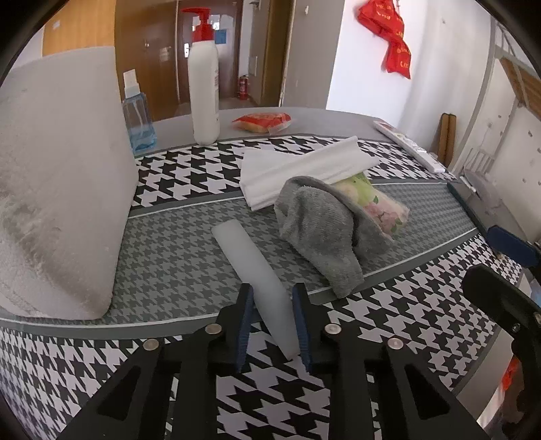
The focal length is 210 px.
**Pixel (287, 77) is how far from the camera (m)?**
About 1.501 meters.

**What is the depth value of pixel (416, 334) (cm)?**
About 11.4 centimeters.

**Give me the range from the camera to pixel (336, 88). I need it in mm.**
About 1018 millimeters.

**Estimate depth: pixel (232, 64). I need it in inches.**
About 99.8 inches.

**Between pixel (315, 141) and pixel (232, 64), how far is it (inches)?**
About 140.4 inches.

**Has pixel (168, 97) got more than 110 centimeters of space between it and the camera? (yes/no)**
Yes.

